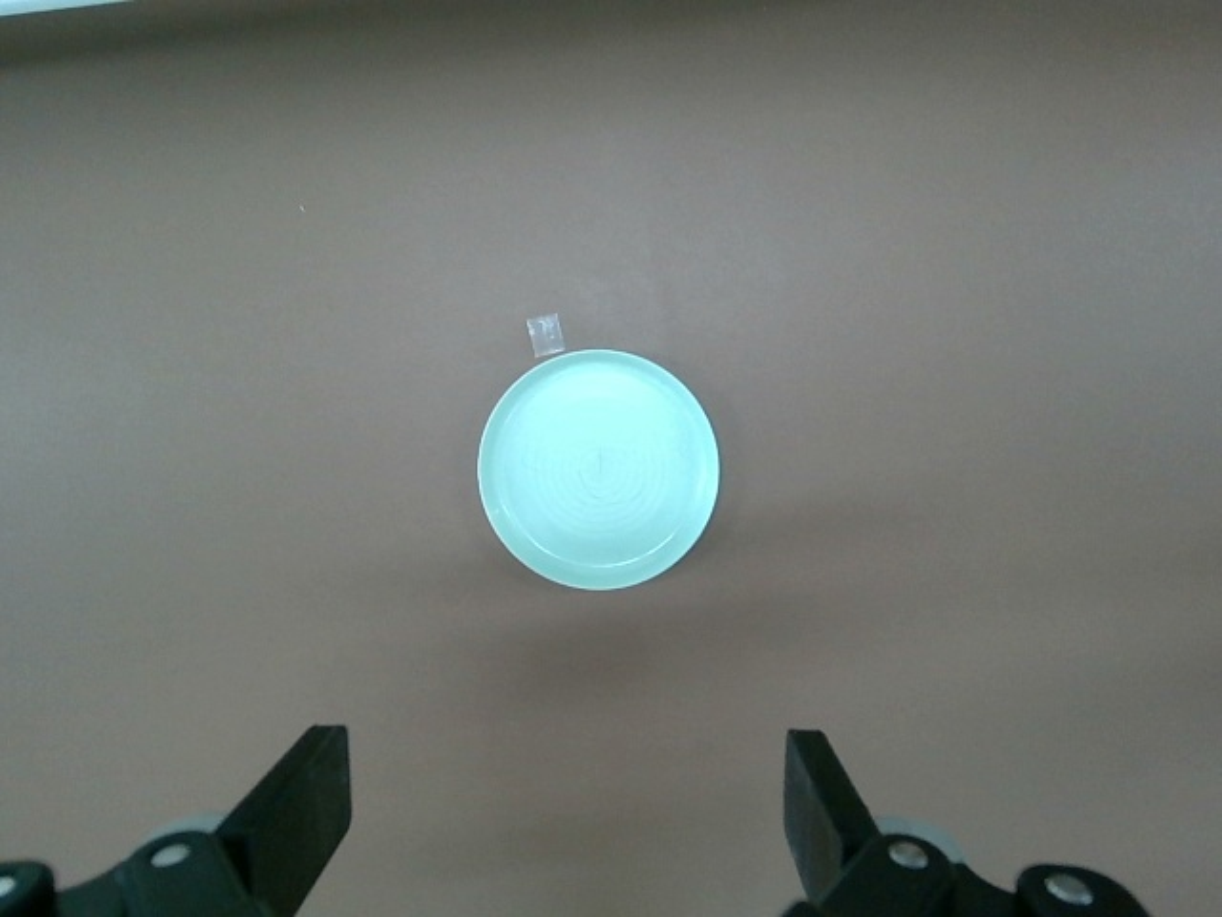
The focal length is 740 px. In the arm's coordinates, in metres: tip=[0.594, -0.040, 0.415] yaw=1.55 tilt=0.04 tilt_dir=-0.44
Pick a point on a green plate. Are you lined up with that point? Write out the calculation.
Green plate: pixel (600, 472)
Where the gripper would land: (612, 482)
Gap right in the picture ≈ -0.009 m
Gap up in the picture ≈ 0.008 m
Picture right, in the arm's axes = (cos(yaw), sin(yaw)) = (cos(1.55), sin(1.55)) = (0.021, 1.000)
Picture up, in the arm's axes = (-sin(yaw), cos(yaw)) = (-1.000, 0.021)
Move = gap right × picture right + gap up × picture up = -0.009 × (0.021, 1.000) + 0.008 × (-1.000, 0.021) = (-0.008, -0.009) m
Goal = tip + move = (0.594, -0.040) + (-0.008, -0.009) = (0.586, -0.049) m
Length of the move = √((-0.008)² + (-0.009)²) = 0.012 m
Lined up (within 0.02 m)? 0.012 < 0.02, so yes
